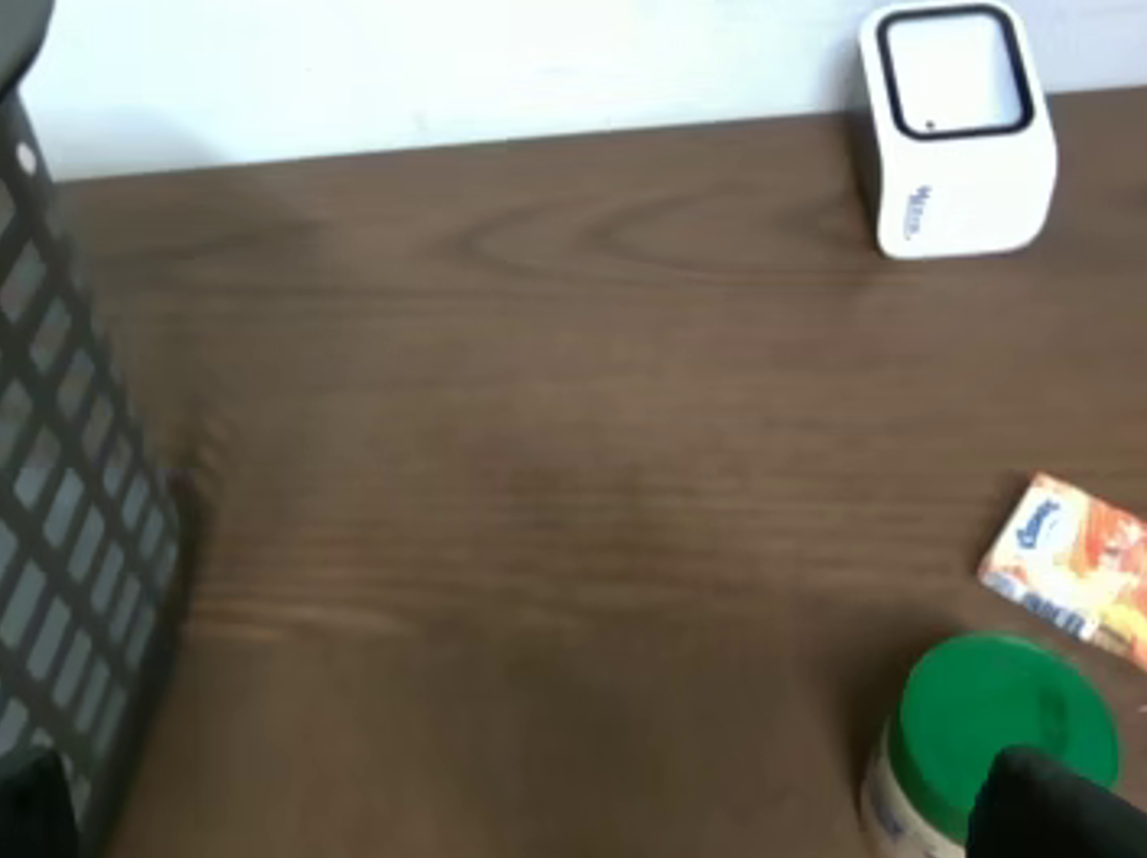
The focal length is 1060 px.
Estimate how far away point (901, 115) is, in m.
0.541
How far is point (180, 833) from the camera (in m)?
0.418
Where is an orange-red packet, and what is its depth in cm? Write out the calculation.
Location: (1086, 563)
Edges: (1066, 632), (1123, 511)
Apparent size = √((1123 − 1066)² + (632 − 511)²) = 134 px
Physical size ≈ 5.4 cm
Distance from the camera = focal length × physical size ÷ apparent size = 1060 × 5.4 ÷ 134 = 42.7 cm
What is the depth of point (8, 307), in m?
0.314
